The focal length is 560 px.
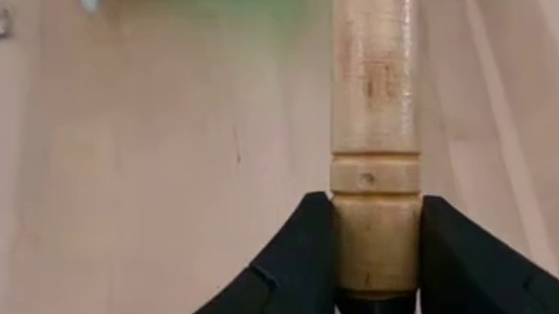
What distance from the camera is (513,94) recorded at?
33.8 cm

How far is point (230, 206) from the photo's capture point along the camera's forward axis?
0.984 feet

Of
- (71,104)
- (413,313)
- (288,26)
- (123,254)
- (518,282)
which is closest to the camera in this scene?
(518,282)

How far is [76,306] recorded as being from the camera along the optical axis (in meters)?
0.276

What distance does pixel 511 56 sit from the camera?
0.350 metres

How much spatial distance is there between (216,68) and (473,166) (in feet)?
0.527

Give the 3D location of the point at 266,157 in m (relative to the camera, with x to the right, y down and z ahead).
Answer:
(-0.006, 0.000, 0.313)

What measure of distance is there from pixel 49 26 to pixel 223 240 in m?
0.167

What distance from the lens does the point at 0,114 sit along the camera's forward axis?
1.031 ft

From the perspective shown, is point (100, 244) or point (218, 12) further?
point (218, 12)

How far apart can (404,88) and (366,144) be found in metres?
0.013

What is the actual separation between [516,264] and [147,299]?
0.231 m

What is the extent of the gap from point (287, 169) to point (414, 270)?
0.212m

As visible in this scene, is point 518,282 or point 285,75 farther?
point 285,75

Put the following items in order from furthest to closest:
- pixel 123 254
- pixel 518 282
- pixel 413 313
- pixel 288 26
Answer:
1. pixel 288 26
2. pixel 123 254
3. pixel 413 313
4. pixel 518 282

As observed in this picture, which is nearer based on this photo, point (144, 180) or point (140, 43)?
point (144, 180)

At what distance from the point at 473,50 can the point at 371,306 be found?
0.291 meters

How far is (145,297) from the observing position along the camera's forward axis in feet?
0.916

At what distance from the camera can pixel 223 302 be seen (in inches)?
2.65

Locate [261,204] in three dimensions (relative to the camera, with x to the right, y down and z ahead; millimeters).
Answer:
(-9, 25, 301)

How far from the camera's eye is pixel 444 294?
8.3 cm

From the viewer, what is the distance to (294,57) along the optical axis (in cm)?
34.0

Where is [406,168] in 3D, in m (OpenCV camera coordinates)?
(0.024, 0.002, 0.102)
